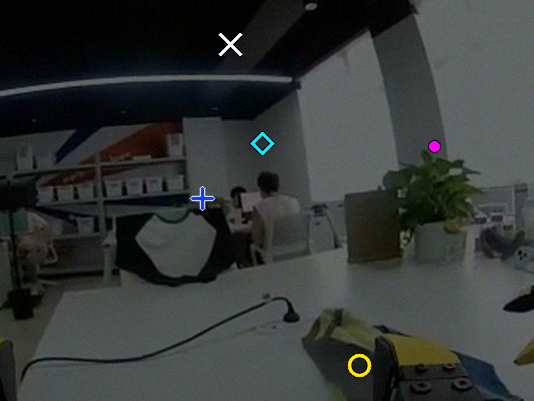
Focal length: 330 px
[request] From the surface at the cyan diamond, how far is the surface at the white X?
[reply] 2.4 metres
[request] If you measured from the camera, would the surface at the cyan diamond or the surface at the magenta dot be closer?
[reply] the surface at the magenta dot
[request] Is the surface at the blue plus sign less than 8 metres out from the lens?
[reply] yes
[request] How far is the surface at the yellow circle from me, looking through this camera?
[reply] 0.4 metres
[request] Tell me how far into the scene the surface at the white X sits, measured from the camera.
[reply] 3.6 metres
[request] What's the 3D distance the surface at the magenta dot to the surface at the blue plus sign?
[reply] 3.7 metres
